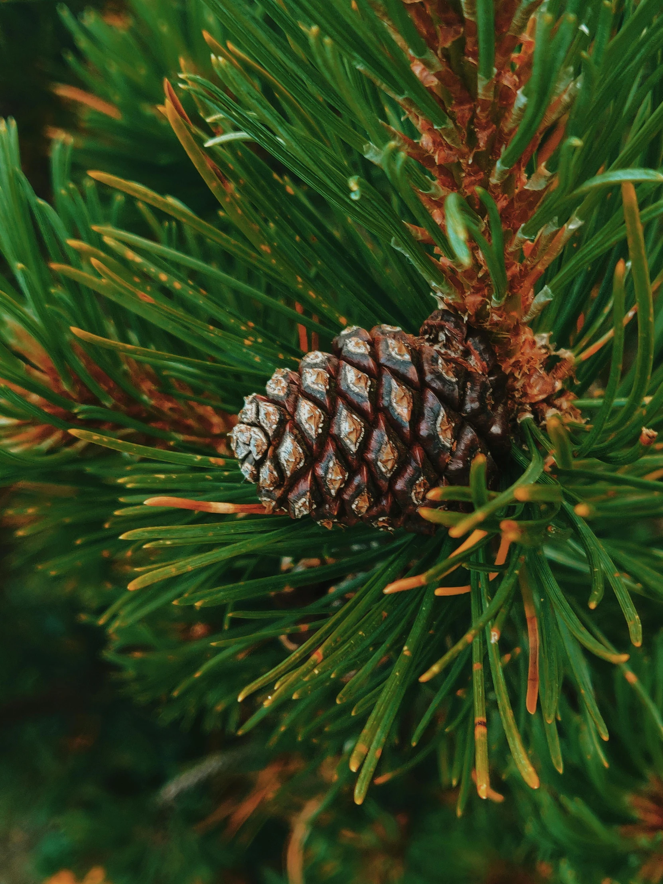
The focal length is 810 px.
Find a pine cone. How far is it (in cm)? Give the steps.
Position in the image: (377, 424)
Edges: (244, 472), (504, 377)
Span in the image = √((504 − 244)² + (472 − 377)²) = 277 px
Physical span ≈ 4.3 cm
Distance from the camera = focal length × physical span / span in the image = 810 × 4.3 / 277 = 12.6 cm
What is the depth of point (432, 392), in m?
0.125
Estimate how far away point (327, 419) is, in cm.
12.5
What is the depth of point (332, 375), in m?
0.127
